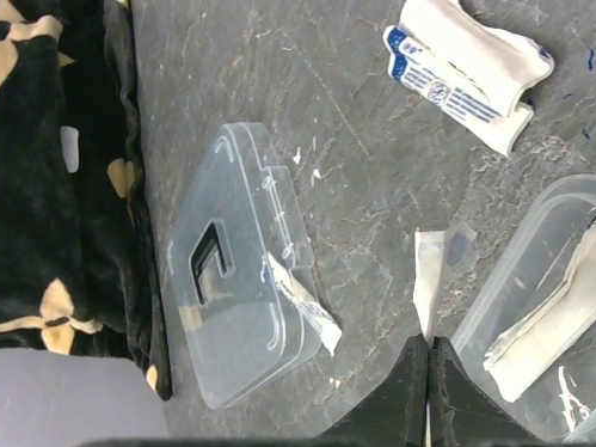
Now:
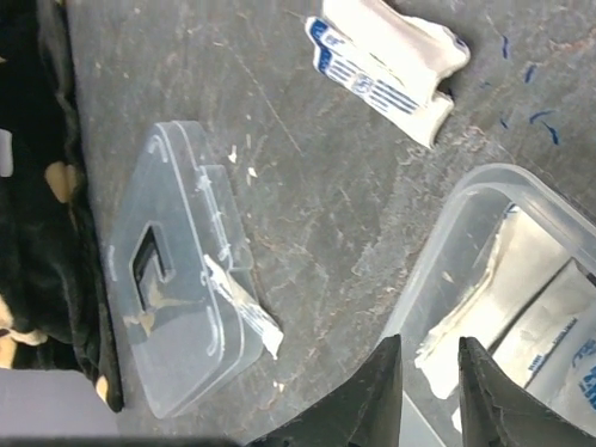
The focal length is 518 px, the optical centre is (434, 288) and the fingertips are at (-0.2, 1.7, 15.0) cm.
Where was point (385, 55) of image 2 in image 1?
[465, 64]
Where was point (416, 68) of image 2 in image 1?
[499, 79]
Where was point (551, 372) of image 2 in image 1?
out of view
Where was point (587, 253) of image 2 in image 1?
out of view
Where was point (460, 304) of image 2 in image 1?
[534, 310]
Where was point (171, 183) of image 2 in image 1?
[236, 182]
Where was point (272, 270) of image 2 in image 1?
[334, 269]
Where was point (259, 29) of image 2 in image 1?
[331, 35]
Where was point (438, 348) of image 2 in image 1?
[509, 352]
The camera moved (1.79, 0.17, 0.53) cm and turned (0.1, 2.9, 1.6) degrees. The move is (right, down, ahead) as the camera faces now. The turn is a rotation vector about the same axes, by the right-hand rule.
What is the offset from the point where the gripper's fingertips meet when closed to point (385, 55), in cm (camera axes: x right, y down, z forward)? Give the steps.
Same point in image 1: (465, 64)
Lens distortion: small
With the camera's turn undone = (465, 64) rotated by (-0.1, -2.9, -1.6) degrees = (432, 65)
Shift in x = 432 - 385 = 47 px
Pixels from centre = 432 - 434 = -2 px
Depth = (focal length * move right - pixels from centre * move ahead) / shift = (518 * 1.79 - (-2) * 0.53) / 47 = (927.22 - (-1.06)) / 47 = 928.28 / 47 = 19.8 cm
Right of the camera = (x - centre x) * depth / focal length = (385 - 434) * 19.8 / 518 = -1.9 cm
Down from the camera = (y - centre y) * depth / focal length = (55 - 288) * 19.8 / 518 = -8.9 cm
Offset = (right, down, depth) - fingertips = (-1.9, -8.9, 19.8) - (-0.2, 1.7, 15.0) = (-1.7, -10.6, 4.8) cm
Between the fingers? no
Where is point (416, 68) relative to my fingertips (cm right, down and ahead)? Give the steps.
Same point in image 1: (499, 79)
Lens distortion: small
With the camera's turn undone = (499, 79) rotated by (-0.1, -2.9, -1.6) degrees = (467, 80)
Shift in x = 467 - 416 = 51 px
Pixels from centre = 467 - 434 = 33 px
Depth = (focal length * move right - pixels from centre * move ahead) / shift = (518 * 1.79 - 33 * 0.53) / 51 = (927.22 - 17.49) / 51 = 909.73 / 51 = 17.8 cm
Right of the camera = (x - centre x) * depth / focal length = (416 - 434) * 17.8 / 518 = -0.6 cm
Down from the camera = (y - centre y) * depth / focal length = (68 - 288) * 17.8 / 518 = -7.6 cm
Offset = (right, down, depth) - fingertips = (-0.6, -7.6, 17.8) - (-0.2, 1.7, 15.0) = (-0.4, -9.3, 2.8) cm
Between the fingers? no
